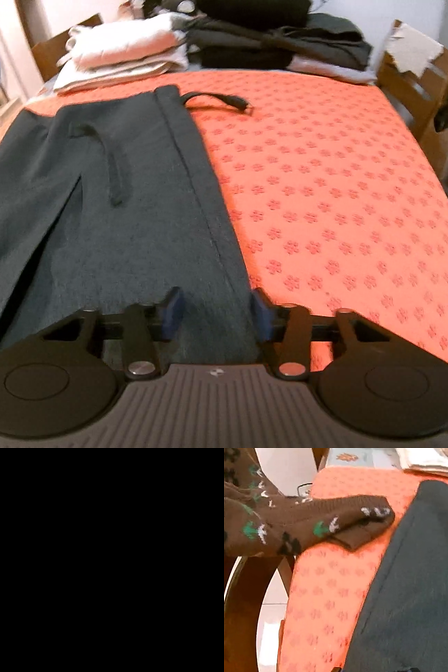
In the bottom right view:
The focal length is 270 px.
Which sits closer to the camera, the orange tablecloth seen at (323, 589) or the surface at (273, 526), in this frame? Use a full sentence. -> For the orange tablecloth seen at (323, 589) versus the surface at (273, 526), closer to the camera is the orange tablecloth seen at (323, 589).
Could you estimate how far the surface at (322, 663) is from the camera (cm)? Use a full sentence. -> Measured from the camera, the surface at (322, 663) is 22.1 centimeters away.
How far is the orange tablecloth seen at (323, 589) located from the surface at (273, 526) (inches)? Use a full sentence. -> The distance of the orange tablecloth seen at (323, 589) from the surface at (273, 526) is about 4.4 inches.
